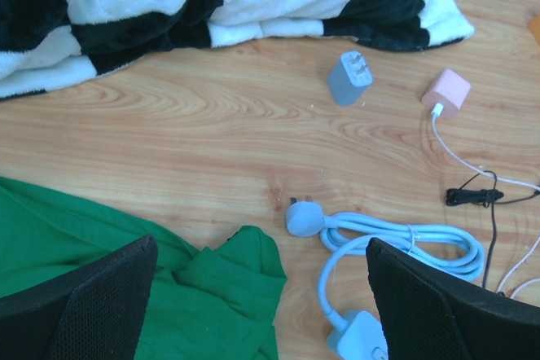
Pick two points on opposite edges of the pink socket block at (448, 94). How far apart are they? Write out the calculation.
Physical size ≈ 4.2 cm
Opposite edges: (433, 84), (462, 104)
Size in the image = √((462 − 433)² + (104 − 84)²) = 35 px
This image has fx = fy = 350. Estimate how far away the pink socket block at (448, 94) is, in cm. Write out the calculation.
Depth = focal length × physical size ÷ size in the image = 350 × 4.2 ÷ 35 = 42.0 cm
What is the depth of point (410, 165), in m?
0.403
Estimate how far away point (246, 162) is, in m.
0.364
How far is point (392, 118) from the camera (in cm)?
41.6
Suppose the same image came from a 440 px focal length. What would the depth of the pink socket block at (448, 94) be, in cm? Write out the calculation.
Depth = focal length × physical size ÷ size in the image = 440 × 4.2 ÷ 35 = 52.8 cm
